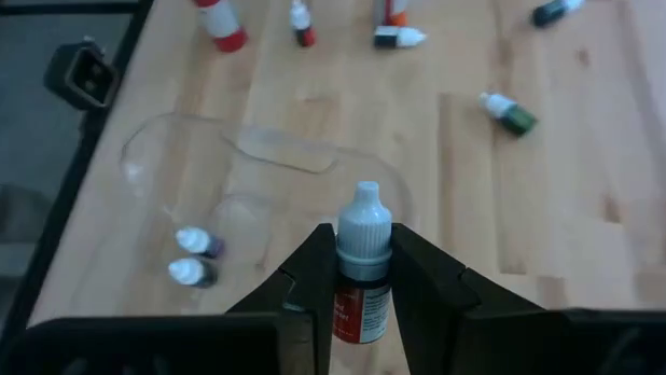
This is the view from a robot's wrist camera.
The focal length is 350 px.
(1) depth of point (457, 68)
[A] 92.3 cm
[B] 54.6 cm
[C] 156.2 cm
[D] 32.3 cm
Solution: D
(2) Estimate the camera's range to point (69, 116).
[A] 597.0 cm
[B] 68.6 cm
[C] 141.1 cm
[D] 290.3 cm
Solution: C
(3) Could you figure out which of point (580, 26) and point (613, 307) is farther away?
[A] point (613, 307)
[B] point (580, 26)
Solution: B
